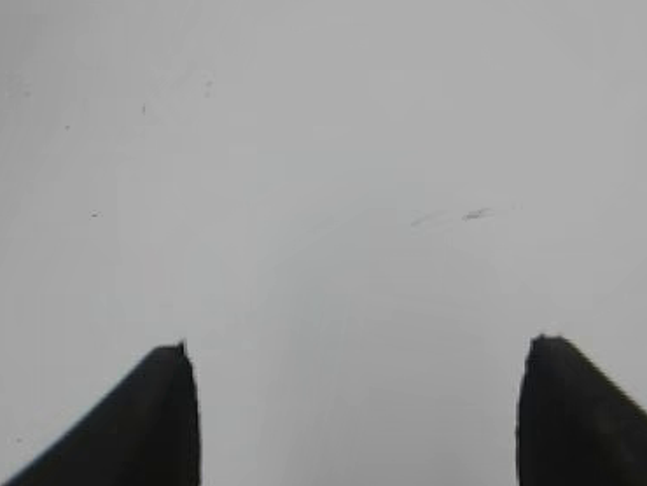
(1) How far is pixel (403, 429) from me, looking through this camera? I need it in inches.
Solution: Pixel (403, 429) sits about 13.4 in away.
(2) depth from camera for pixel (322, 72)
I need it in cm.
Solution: Around 43.9 cm.
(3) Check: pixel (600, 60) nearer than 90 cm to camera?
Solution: yes
